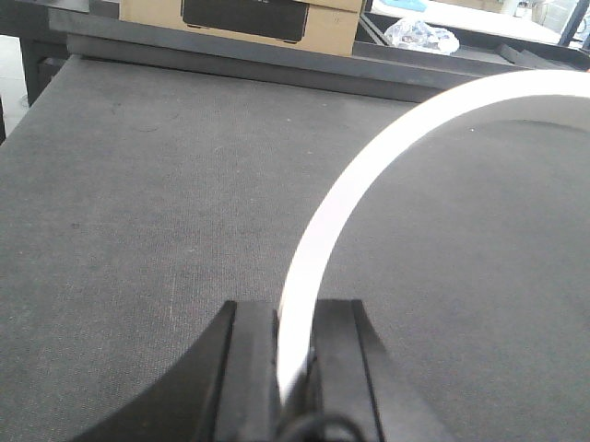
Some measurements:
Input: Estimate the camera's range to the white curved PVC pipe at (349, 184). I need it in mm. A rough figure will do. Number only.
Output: 114
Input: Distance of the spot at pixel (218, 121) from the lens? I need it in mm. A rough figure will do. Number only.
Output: 772
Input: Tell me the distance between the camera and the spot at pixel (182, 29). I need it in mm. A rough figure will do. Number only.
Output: 893
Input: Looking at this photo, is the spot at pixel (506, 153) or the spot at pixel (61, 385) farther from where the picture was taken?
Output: spot at pixel (506, 153)
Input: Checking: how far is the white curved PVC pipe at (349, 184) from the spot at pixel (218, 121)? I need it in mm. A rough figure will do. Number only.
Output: 681
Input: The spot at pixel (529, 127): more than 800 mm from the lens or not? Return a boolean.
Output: true
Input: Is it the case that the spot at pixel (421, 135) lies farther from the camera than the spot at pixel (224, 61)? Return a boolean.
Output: false
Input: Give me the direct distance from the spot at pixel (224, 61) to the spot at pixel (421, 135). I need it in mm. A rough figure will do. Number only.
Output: 854
